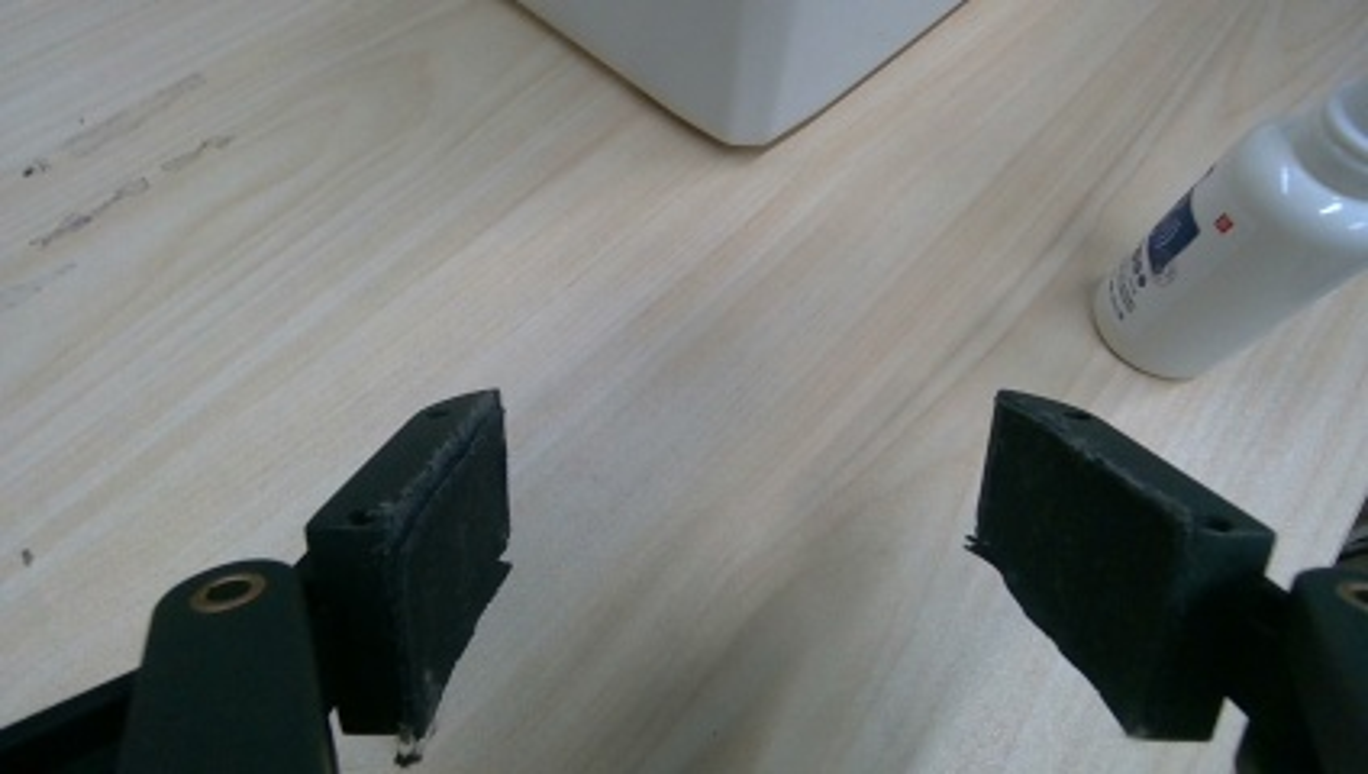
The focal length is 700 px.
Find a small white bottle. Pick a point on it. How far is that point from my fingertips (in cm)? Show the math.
Where the fingertips would meet: pixel (743, 434), depth: about 11.4 cm
Small white bottle: pixel (1256, 246), depth: about 12.5 cm
Forward = object depth - fingertip depth = 12.5 - 11.4 = 1.1 cm
Right of the fingertips: about 9.3 cm
Down from the fingertips: about -3.3 cm
Straight-line distance = sqrt(forward^2 + right^2 + down^2) = sqrt(1.1^2 + 9.3^2 + (-3.3)^2) = 9.9 cm
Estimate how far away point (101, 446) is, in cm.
14.6
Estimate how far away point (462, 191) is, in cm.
17.9
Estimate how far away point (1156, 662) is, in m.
0.068
